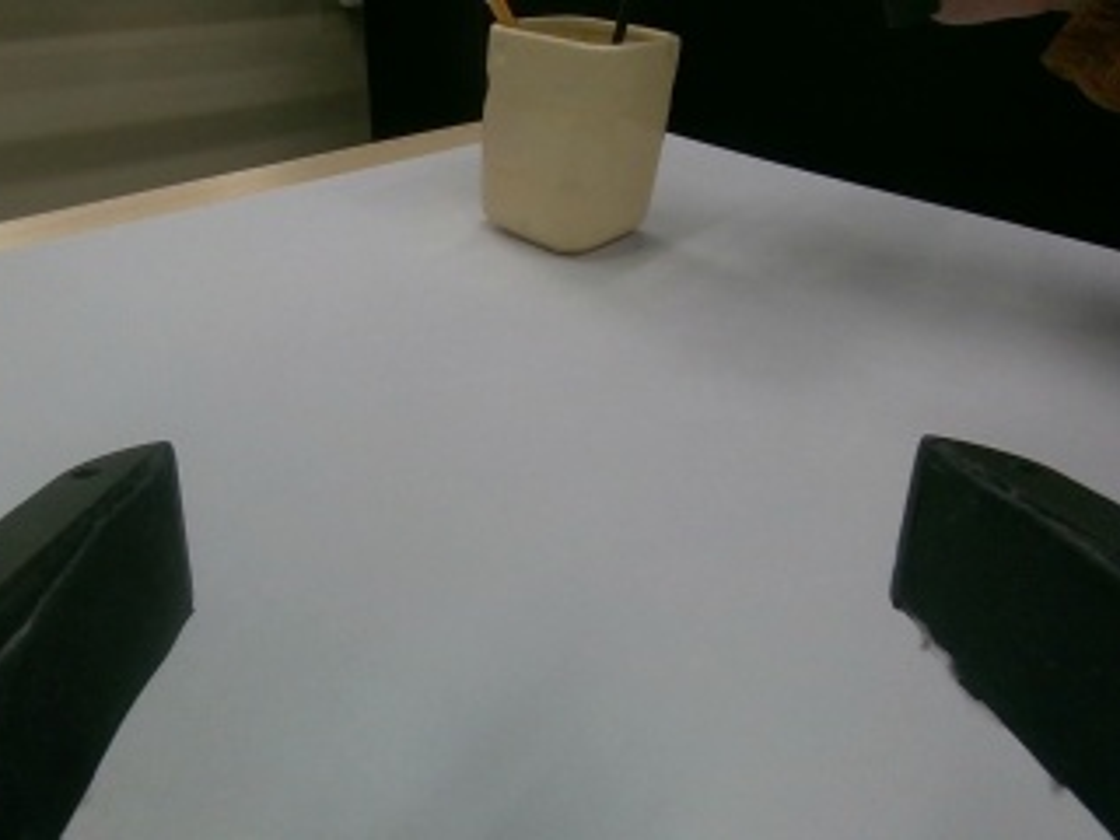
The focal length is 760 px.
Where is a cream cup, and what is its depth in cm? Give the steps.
Pixel: (575, 134)
Edges: (485, 119), (661, 149)
Apparent size = √((661 − 485)² + (149 − 119)²) = 179 px
Actual size ≈ 9.8 cm
Depth = focal length × actual size ÷ apparent size = 760 × 9.8 ÷ 179 = 41.6 cm
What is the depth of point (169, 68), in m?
1.447
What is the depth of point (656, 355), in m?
0.344
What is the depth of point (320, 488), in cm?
25.7
